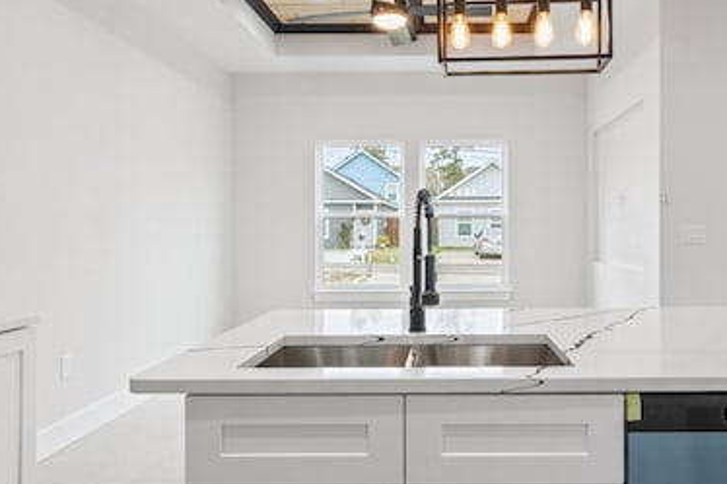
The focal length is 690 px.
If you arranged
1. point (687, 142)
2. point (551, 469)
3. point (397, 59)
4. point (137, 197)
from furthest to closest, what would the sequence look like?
point (397, 59) → point (137, 197) → point (687, 142) → point (551, 469)

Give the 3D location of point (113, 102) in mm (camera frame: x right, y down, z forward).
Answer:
(-1551, -885, 4629)

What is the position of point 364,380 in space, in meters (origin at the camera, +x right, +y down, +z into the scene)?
(0.01, 0.28, 1.41)

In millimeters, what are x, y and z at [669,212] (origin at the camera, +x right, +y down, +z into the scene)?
(1944, -186, 4172)

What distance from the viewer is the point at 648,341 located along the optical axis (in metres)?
1.72

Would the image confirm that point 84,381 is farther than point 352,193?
No

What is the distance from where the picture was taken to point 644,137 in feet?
15.2

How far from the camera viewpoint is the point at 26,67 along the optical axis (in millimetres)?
3751

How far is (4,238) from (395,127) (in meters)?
3.93

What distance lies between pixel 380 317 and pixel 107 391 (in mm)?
2758

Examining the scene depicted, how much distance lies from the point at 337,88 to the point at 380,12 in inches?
121

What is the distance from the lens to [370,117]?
680 cm

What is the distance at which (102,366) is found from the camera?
4.48m

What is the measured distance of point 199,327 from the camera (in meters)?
6.10

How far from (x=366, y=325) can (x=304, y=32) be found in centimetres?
452

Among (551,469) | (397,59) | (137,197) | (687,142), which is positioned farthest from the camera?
(397,59)

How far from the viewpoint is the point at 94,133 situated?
14.4ft

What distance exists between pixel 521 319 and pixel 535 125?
15.4 ft

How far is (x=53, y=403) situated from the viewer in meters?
3.94

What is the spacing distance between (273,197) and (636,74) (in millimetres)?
3645

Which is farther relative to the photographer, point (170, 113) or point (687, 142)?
point (170, 113)

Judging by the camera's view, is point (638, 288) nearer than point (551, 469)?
No

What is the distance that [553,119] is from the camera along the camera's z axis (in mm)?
6523
